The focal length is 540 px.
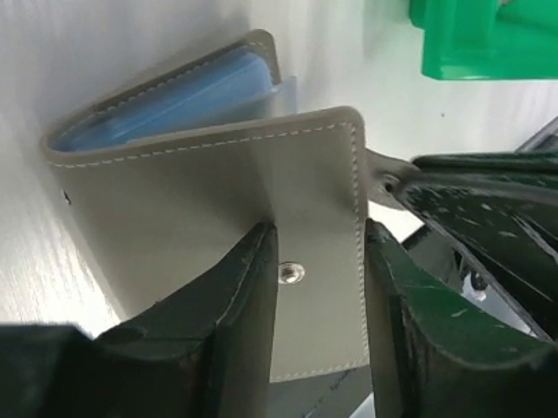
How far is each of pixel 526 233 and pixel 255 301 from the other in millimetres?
101

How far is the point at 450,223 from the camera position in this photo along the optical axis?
6.77 inches

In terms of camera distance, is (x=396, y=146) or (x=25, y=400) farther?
(x=396, y=146)

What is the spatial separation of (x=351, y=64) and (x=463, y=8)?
51 millimetres

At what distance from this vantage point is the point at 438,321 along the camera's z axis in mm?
79

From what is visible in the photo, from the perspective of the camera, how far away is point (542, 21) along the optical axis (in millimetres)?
238

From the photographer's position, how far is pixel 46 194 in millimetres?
148

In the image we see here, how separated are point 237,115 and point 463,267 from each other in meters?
0.335

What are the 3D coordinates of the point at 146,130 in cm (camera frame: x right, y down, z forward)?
(-3.5, -2.1, 14.6)

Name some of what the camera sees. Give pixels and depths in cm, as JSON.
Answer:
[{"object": "snap", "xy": [291, 273], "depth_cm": 16.0}]

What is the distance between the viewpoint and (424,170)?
0.169 metres

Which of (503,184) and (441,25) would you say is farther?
(441,25)

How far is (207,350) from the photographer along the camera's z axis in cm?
6.6

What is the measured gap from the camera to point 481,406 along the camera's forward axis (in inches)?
1.86

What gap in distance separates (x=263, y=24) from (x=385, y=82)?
93mm

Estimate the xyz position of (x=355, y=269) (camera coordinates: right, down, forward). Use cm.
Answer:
(2.3, 1.8, 16.0)

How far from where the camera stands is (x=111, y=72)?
0.477 ft

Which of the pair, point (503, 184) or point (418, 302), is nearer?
point (418, 302)
